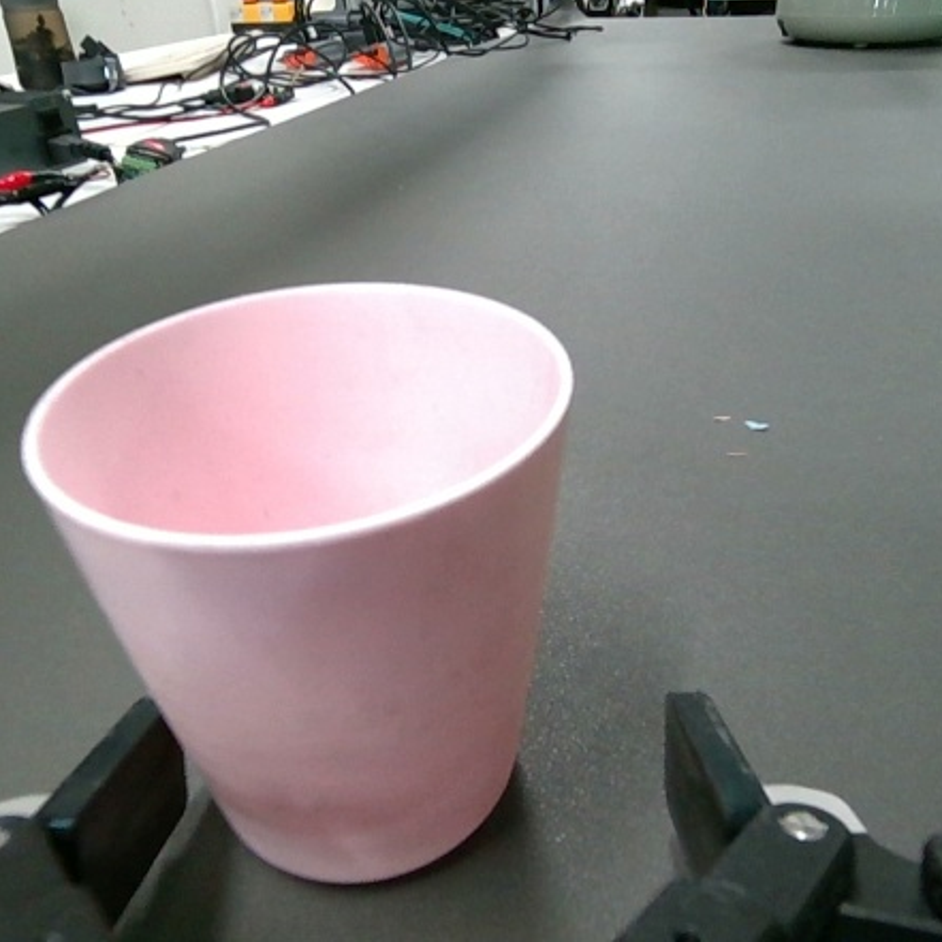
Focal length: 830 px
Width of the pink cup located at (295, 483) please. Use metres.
0.064
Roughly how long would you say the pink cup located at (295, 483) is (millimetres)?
97
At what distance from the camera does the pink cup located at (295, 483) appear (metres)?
0.156
